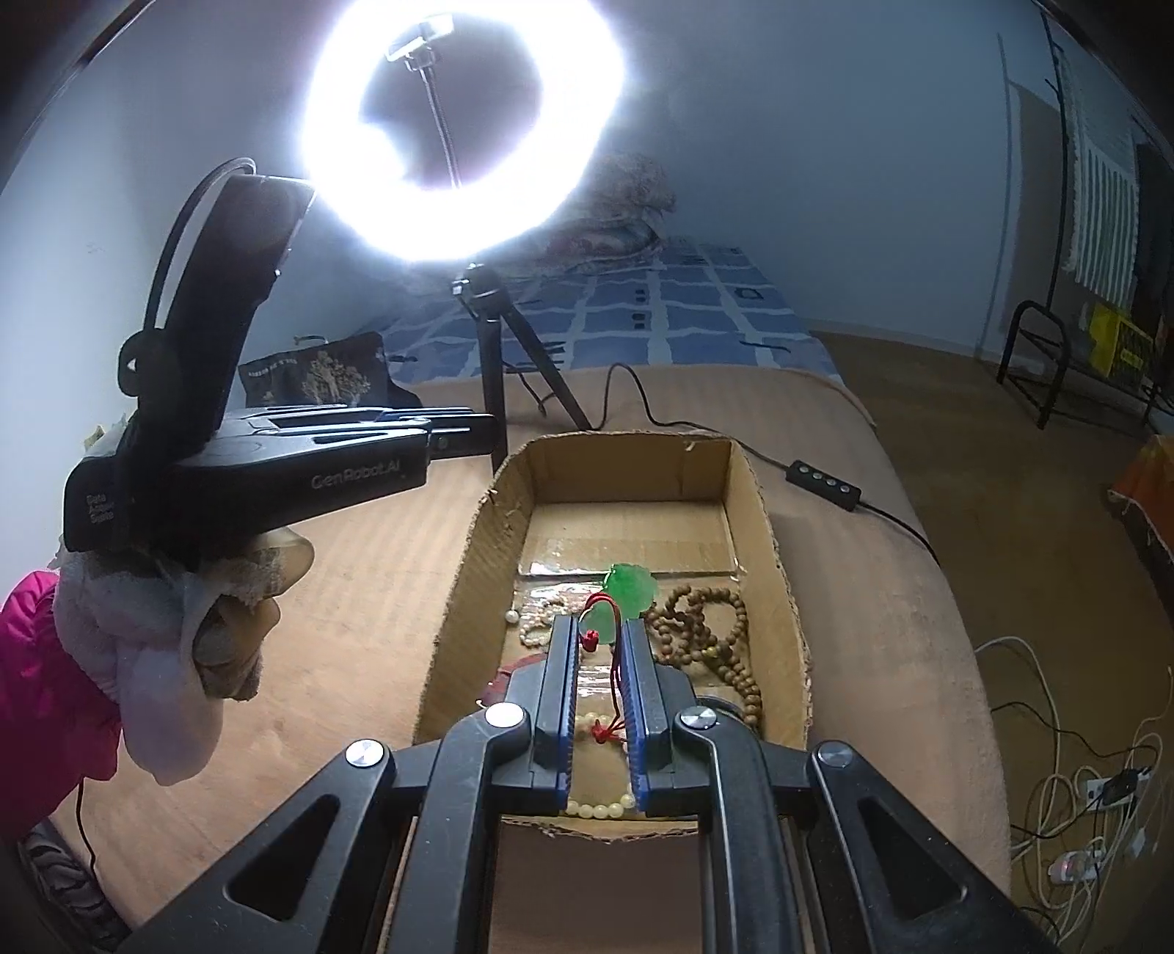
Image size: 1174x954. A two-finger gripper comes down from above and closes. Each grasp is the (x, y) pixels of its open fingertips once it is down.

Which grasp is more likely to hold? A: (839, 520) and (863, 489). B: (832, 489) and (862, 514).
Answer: A

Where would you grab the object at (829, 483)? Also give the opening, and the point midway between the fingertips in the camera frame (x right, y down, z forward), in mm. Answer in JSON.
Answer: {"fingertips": [[797, 501], [824, 467]], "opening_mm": 62, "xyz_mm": [193, -24, 362]}

